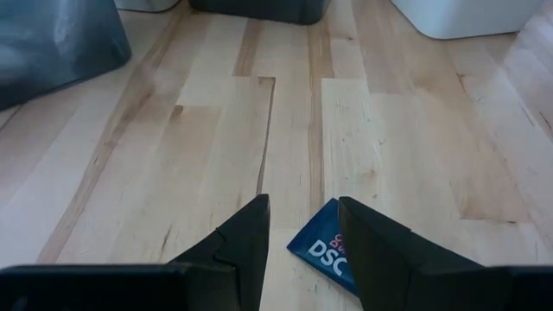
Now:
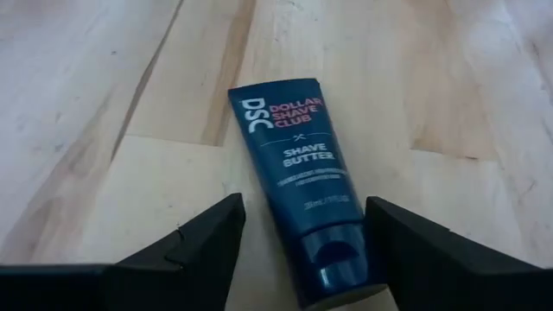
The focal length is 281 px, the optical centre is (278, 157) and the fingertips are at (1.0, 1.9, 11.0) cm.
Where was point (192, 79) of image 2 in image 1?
[292, 181]
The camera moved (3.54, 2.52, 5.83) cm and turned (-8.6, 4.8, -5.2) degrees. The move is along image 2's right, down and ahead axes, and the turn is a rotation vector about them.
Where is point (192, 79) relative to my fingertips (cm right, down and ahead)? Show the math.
Same point in image 1: (292, 181)
Lens distortion: small
With the camera's turn undone = (292, 181) rotated by (8.6, -4.8, 5.2) degrees = (268, 139)
Parallax in x = 268 - 192 = 76 px
Pixels from centre = 268 - 278 = -10 px
Depth = (focal length × move right - pixels from centre × move ahead) / parallax = (281 × 3.54 - (-10) × 5.83) / 76 = (994.74 - (-58.3)) / 76 = 1053.04 / 76 = 13.9 cm
Right of the camera = (x - centre x) × depth / focal length = (192 - 278) × 13.9 / 281 = -4.3 cm
Down from the camera = (y - centre y) × depth / focal length = (79 - 157) × 13.9 / 281 = -3.9 cm
From the fingertips = (right, down, depth) - fingertips = (-4.3, -3.9, 13.9) - (1.0, 1.9, 11.0) = (-5.3, -5.8, 2.9) cm
Would closing now pinch that exact spot? no
